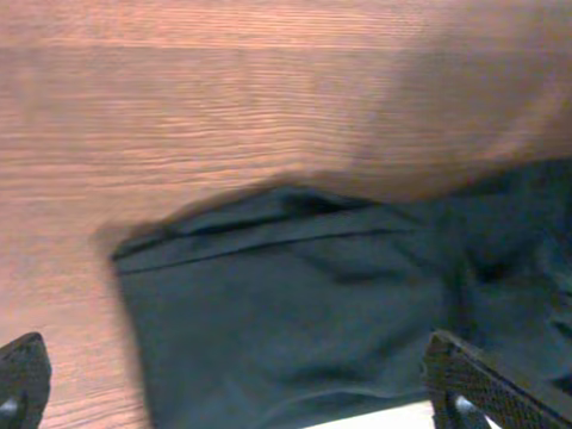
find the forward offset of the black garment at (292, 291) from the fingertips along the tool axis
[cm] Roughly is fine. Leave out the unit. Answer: 15
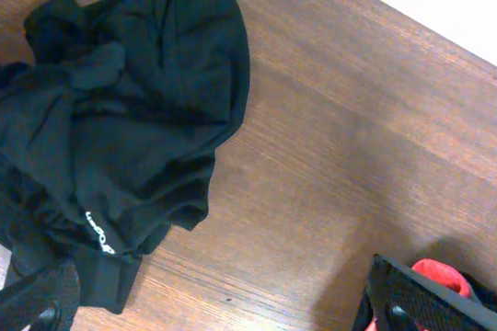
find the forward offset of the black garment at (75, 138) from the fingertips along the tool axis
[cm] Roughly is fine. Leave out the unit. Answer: 15
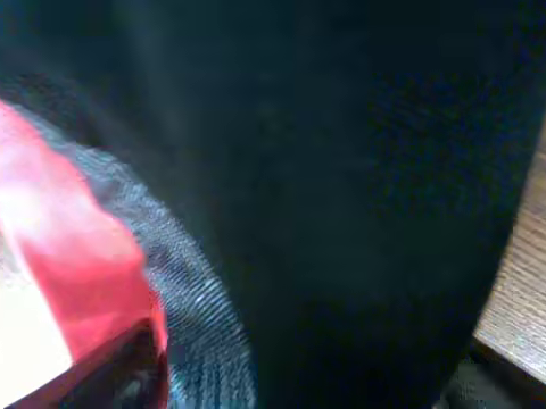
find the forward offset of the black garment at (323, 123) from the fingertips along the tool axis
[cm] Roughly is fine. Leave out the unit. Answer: 3
